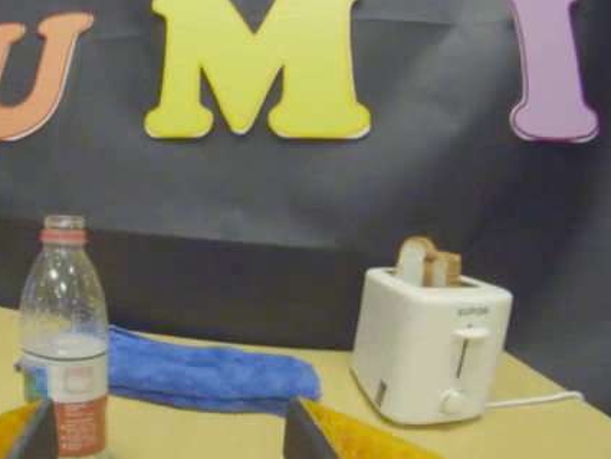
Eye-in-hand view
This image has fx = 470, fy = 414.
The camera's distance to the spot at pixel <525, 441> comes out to 415 millimetres.
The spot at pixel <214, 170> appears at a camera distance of 738 millimetres.
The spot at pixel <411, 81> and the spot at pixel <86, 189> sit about 577 millimetres from each other.
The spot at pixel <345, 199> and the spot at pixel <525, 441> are 462 millimetres apart.
